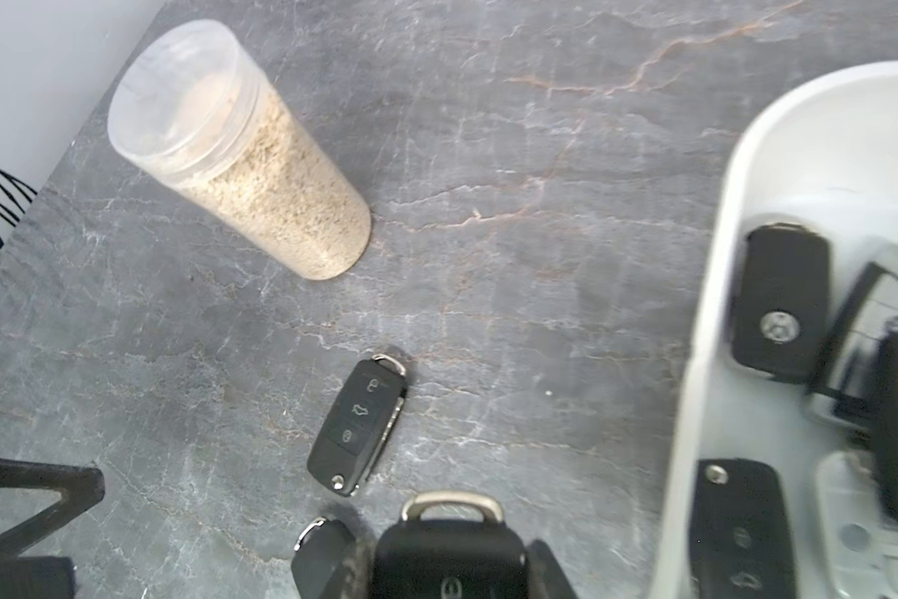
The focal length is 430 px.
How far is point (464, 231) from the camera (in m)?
0.256
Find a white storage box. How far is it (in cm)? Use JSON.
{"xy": [884, 145], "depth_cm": 17.1}
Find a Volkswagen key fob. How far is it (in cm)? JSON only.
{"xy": [778, 325], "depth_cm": 17.8}
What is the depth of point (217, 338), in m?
0.285
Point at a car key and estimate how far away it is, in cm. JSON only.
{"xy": [367, 405], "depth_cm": 22.1}
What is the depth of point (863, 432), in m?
0.165
